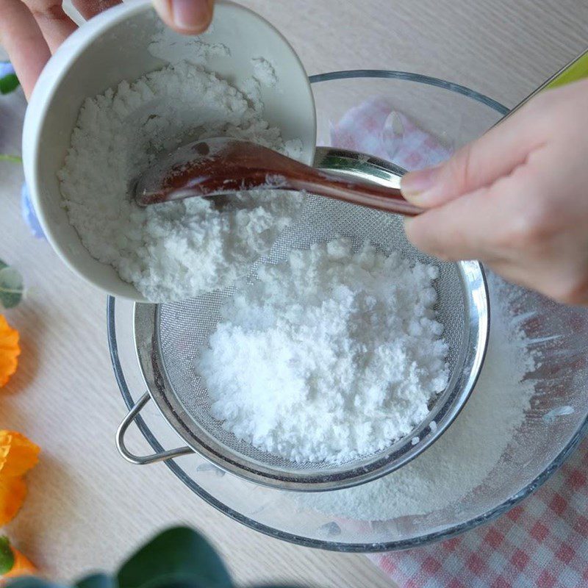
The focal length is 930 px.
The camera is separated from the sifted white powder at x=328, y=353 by 40.7 cm.
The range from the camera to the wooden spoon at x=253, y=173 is 35.8 cm.
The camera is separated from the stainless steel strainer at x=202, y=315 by 44.7 cm.
